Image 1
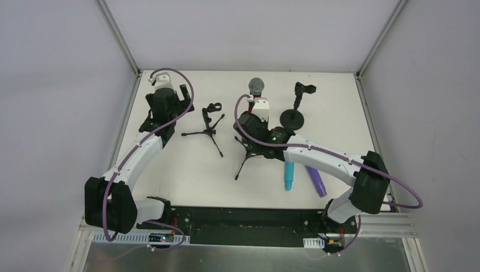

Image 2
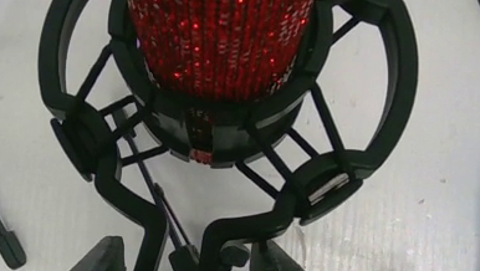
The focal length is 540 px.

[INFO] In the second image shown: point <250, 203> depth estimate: 31.0 cm
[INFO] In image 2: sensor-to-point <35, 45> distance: 32.6 cm
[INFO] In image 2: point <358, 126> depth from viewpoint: 31.6 cm
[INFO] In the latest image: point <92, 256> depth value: 11.7 cm
